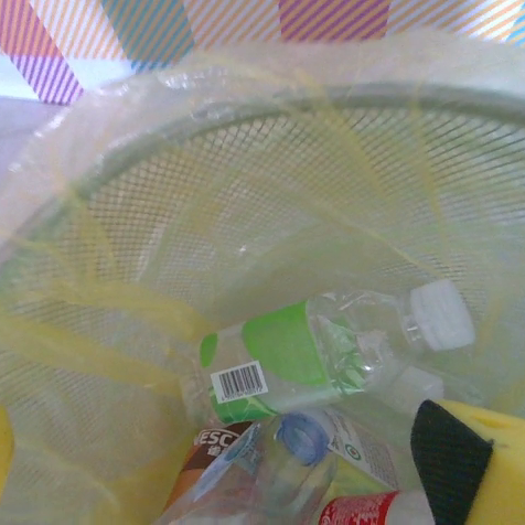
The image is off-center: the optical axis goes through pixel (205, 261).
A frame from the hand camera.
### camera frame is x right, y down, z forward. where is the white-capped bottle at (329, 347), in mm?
(66, 46, 230)

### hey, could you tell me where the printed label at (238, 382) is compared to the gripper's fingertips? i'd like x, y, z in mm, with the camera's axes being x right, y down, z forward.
(17, 33, 151)

